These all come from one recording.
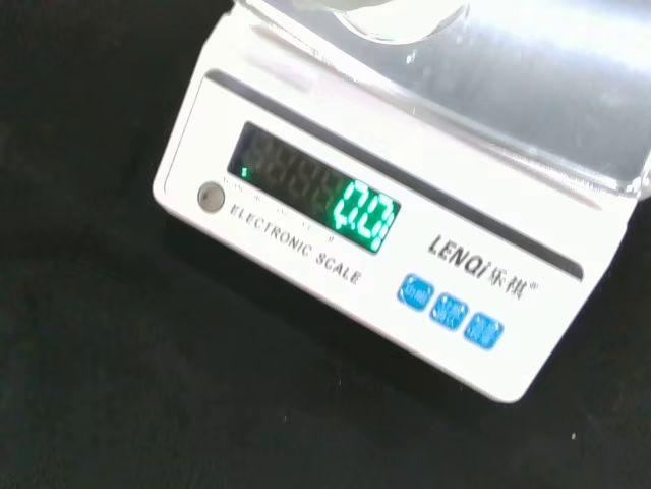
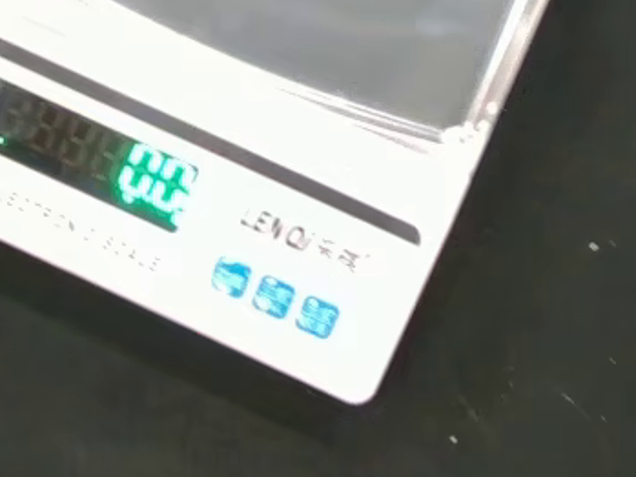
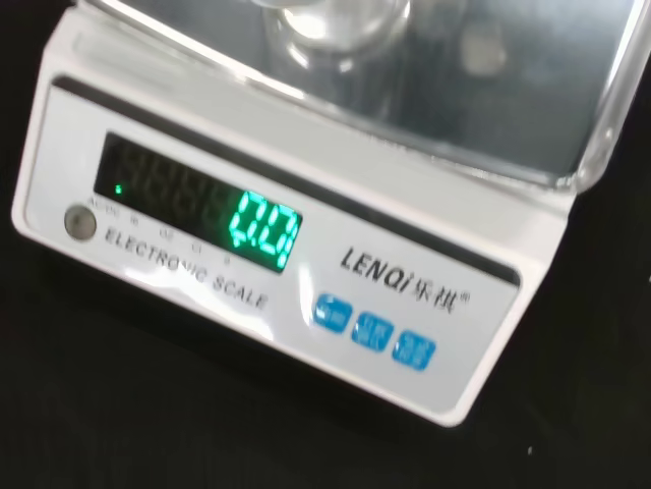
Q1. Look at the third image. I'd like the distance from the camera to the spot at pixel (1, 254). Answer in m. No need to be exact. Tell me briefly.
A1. Roughly 0.26 m.

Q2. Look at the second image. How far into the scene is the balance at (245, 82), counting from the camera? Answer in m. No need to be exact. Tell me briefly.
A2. The depth is 0.36 m.

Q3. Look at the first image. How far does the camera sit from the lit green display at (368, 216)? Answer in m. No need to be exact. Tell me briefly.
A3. Somewhere near 0.27 m.

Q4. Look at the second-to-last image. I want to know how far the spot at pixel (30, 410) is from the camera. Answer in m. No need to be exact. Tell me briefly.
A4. It's 0.40 m away.

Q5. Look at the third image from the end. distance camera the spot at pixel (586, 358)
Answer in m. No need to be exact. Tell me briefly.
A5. Its depth is about 0.29 m.

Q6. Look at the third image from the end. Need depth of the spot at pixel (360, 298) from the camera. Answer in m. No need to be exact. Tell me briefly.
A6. Roughly 0.28 m from the viewpoint.

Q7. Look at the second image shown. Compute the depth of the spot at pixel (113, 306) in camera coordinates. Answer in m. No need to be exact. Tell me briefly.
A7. I'd say 0.41 m.

